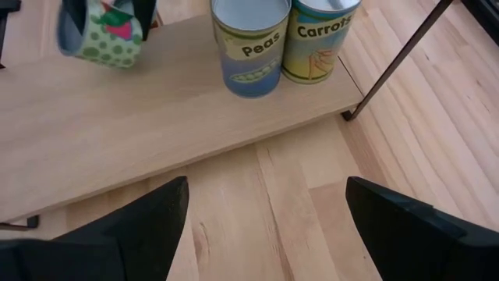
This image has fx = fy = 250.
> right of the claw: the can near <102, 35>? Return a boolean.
false
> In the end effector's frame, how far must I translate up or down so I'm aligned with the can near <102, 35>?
up 0.067 m
